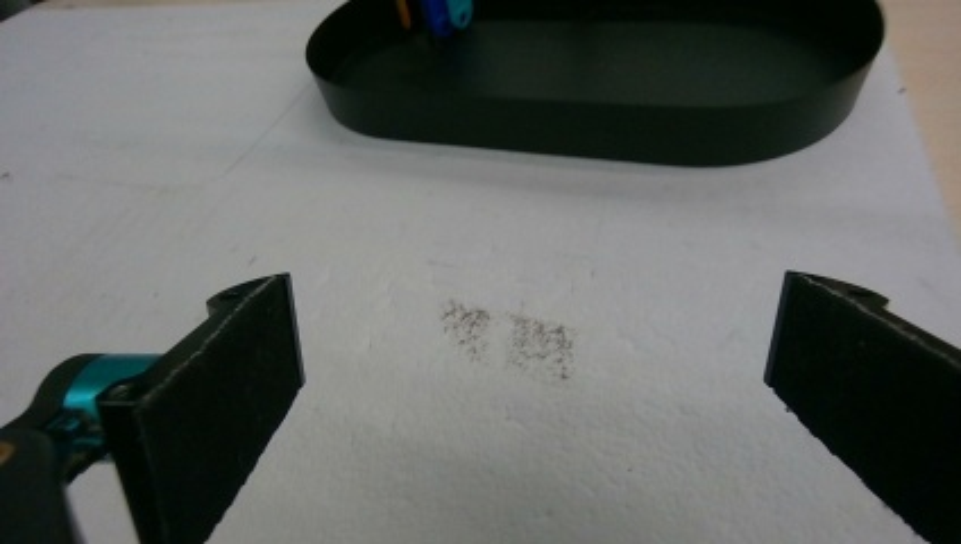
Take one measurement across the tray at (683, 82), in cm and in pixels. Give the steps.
True span ≈ 25.2 cm
Opposite edges: (318, 82), (862, 82)
Span in pixels = 862 − 318 = 544 px
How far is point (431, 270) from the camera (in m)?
0.20
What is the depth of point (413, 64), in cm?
31.7
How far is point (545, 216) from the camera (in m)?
0.21
